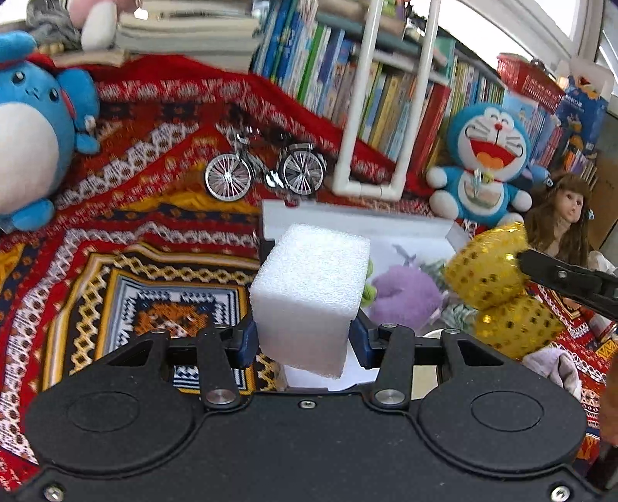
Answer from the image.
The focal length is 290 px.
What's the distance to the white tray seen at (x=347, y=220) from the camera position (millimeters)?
369 millimeters.
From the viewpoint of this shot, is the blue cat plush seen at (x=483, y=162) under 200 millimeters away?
Nope.
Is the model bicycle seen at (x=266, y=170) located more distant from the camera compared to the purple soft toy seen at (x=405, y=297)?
Yep.
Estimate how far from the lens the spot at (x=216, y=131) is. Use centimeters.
35 centimeters.
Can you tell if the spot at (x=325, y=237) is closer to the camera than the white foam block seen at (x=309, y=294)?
Nope.
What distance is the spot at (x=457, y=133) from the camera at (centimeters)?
44 centimeters.
